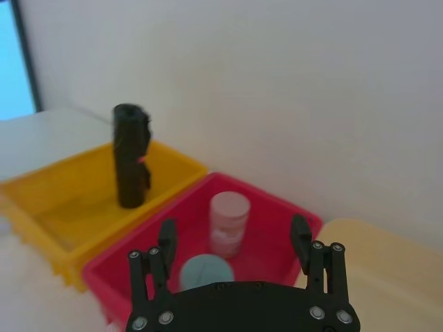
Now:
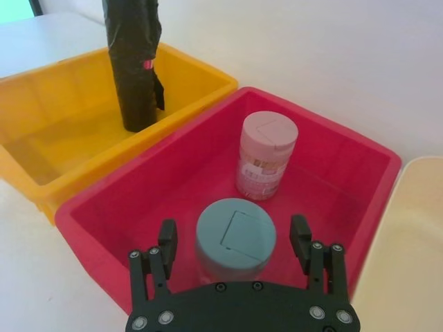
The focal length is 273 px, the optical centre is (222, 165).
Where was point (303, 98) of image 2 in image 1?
[258, 177]
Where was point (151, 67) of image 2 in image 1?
[143, 161]
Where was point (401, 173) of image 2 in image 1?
[320, 231]
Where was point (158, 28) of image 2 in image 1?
[150, 136]
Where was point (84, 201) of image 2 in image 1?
[101, 261]
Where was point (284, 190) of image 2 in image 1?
[245, 249]
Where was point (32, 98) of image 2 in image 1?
[48, 185]
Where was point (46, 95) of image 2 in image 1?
[59, 182]
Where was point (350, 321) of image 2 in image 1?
on the gripper
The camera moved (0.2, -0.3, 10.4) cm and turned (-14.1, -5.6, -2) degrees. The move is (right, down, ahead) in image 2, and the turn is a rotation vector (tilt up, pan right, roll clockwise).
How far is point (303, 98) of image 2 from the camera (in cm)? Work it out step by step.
Match in image 1: (258, 177)
Lens distortion: small
Corrected for the turn = (258, 177) rotated by (14.1, 5.6, 2) degrees = (287, 110)
Parallax in x = 287 - 303 = -16 px
Pixels from centre = 287 - 222 = 65 px
Depth = (focal length * move right - pixels from centre * move ahead) / parallax = (273 * 0.2 - 65 * 10.4) / (-16) = (54.6 - 676) / (-16) = -621.4 / (-16) = 38.8 cm
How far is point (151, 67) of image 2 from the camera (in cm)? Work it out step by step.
Match in image 1: (143, 161)
Lens distortion: small
Corrected for the turn = (143, 161) rotated by (14.1, 5.6, 2) degrees = (170, 91)
Parallax in y = 91 - 67 = 24 px
Pixels from centre = 91 - 165 = -74 px
Depth = (focal length * move down - pixels from centre * move ahead) / parallax = (273 * (-0.3) - (-74) * 10.4) / 24 = (-81.9 - (-769.6)) / 24 = 687.7 / 24 = 28.7 cm
